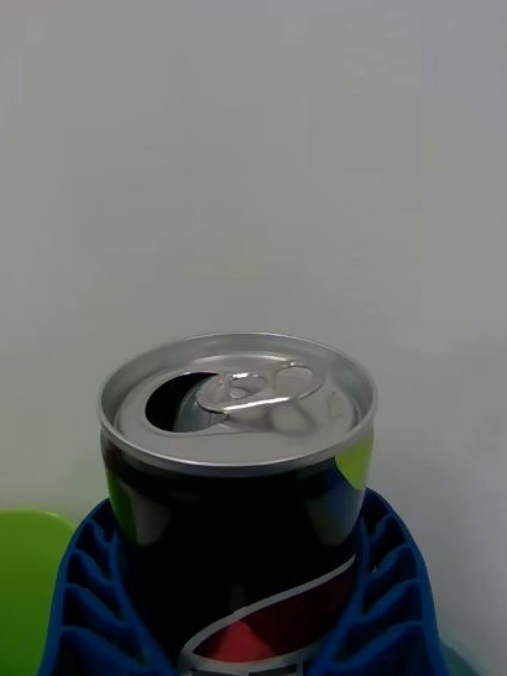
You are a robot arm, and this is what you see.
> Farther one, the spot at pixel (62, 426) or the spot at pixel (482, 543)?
The spot at pixel (62, 426)
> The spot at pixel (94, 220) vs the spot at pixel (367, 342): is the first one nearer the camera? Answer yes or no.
No
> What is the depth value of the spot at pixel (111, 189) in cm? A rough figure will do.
22 centimetres
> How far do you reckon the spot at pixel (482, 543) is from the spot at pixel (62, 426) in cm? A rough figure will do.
23 centimetres
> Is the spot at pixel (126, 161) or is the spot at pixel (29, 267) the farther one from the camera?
The spot at pixel (29, 267)
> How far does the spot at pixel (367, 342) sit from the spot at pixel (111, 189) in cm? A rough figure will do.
13 centimetres
